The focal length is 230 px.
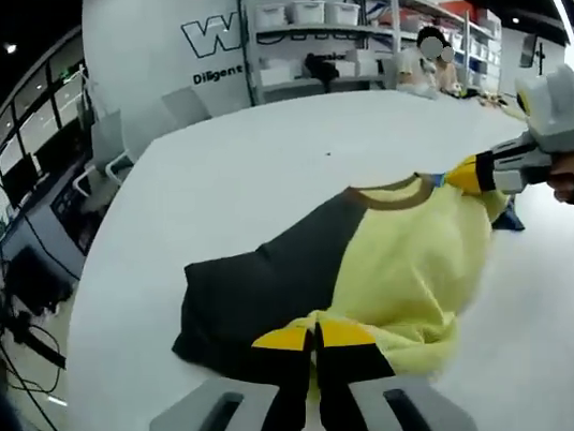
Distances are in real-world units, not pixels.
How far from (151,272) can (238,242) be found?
0.121 metres

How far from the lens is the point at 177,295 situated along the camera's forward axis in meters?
0.213

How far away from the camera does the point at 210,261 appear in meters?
0.203

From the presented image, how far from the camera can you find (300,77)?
207.0 centimetres

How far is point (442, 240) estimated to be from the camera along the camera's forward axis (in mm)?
159

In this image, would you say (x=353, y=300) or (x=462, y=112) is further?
(x=462, y=112)

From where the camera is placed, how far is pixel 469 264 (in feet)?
0.507

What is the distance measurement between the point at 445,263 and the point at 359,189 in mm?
169

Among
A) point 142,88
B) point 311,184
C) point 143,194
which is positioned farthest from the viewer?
point 142,88

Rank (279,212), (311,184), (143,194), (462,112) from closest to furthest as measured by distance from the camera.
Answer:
(279,212), (311,184), (143,194), (462,112)

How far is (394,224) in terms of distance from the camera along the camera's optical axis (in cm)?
23.9

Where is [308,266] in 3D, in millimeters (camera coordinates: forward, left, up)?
(213, -20, -49)

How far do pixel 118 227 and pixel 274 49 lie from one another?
2498 mm

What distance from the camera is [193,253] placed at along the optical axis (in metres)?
0.258

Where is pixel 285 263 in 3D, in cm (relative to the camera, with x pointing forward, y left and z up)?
(21.9, 0.1, -4.6)

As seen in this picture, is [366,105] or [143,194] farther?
[366,105]

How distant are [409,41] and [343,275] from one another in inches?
138.22

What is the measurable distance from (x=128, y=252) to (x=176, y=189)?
159 mm

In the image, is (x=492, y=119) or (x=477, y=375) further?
(x=492, y=119)

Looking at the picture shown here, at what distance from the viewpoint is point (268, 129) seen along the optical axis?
1.885 ft

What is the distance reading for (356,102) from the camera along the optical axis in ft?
2.390

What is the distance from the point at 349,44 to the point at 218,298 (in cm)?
312.3

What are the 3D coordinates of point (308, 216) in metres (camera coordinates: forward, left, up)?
(0.272, -0.026, -0.001)
